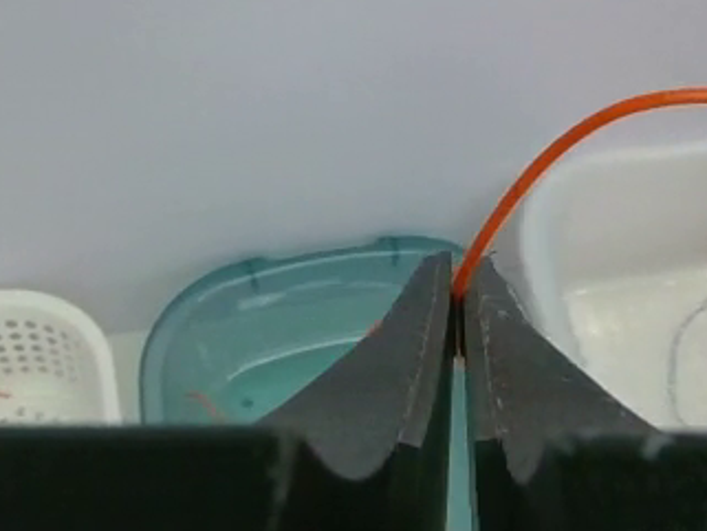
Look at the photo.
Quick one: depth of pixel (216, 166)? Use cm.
I'd estimate 52.5 cm.
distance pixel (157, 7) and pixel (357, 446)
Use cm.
I'd say 38.2 cm.
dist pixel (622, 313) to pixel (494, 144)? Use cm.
Around 20.4 cm.
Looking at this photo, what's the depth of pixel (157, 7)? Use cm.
Approximately 41.8 cm.
